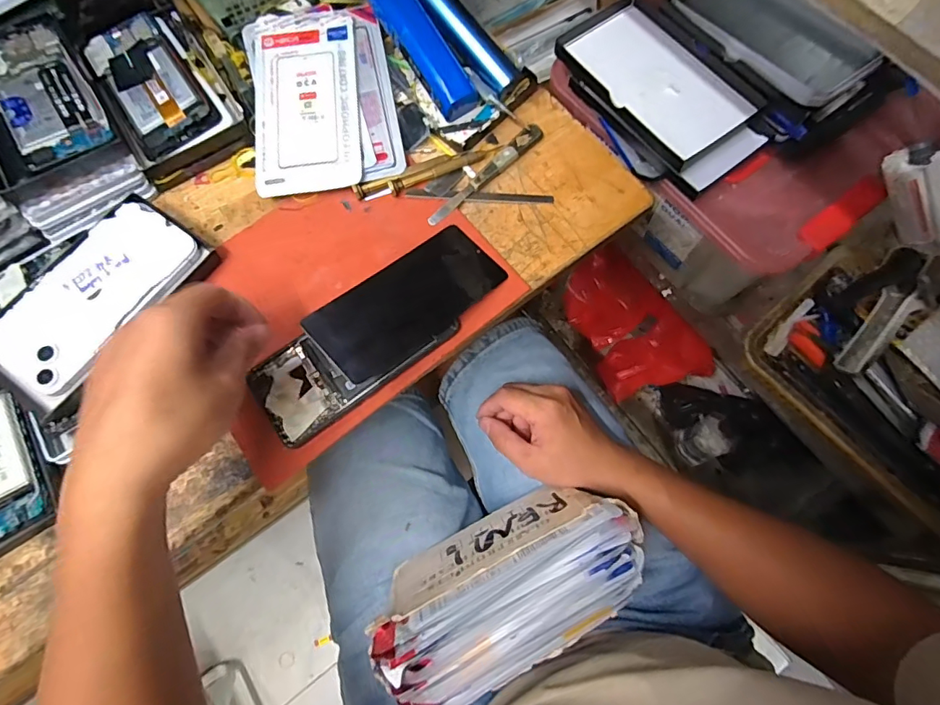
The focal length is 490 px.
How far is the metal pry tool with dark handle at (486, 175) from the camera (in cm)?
43.6
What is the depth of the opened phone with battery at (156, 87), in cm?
45.0
